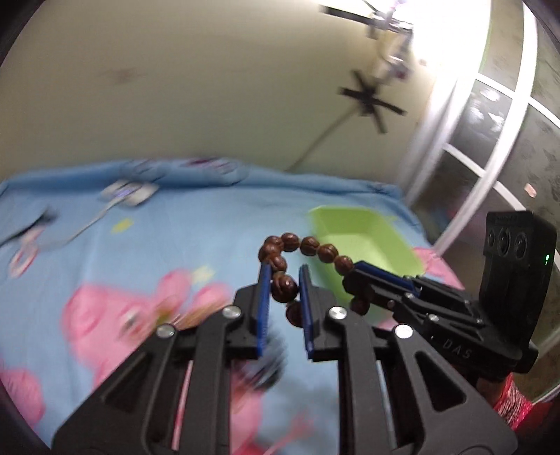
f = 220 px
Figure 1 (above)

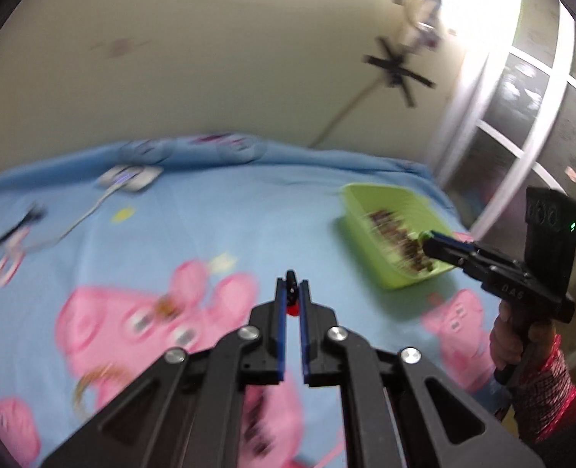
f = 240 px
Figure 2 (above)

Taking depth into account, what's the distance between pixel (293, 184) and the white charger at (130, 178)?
26.0 cm
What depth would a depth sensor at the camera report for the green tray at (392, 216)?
37.0 cm
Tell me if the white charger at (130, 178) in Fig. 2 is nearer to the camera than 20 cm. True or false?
false
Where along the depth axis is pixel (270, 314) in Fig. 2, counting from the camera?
9.3 cm
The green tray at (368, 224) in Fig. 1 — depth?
39.9 cm
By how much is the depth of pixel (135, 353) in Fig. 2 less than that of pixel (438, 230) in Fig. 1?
40.5 cm
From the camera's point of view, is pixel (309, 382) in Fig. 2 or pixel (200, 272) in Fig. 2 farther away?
pixel (200, 272) in Fig. 2
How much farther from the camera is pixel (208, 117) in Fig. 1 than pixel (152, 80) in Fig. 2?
8.2 cm
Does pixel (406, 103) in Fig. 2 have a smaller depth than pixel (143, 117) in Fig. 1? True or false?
false
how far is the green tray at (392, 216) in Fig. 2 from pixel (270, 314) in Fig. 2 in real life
33.8 cm
